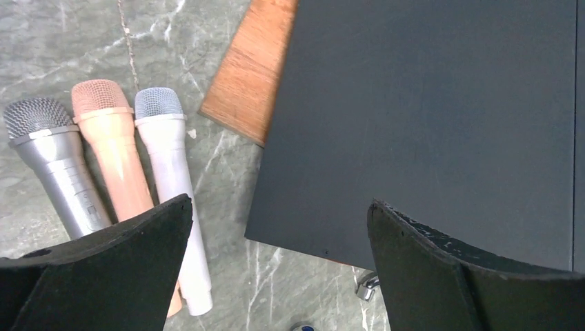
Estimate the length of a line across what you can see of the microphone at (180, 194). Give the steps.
True span ≈ 23.1 cm
Edge pixels: (152, 88), (211, 307)
Span in pixels = √((211 - 152)² + (307 - 88)²) = 227 px
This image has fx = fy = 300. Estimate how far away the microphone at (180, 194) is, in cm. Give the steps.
Depth = focal length · true span / span in pixels = 300 · 23.1 / 227 = 30.5 cm
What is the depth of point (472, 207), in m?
0.224
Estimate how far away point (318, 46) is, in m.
0.348
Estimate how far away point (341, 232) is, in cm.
27.2
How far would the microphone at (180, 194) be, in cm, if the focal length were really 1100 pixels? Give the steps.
Depth = focal length · true span / span in pixels = 1100 · 23.1 / 227 = 111.9 cm
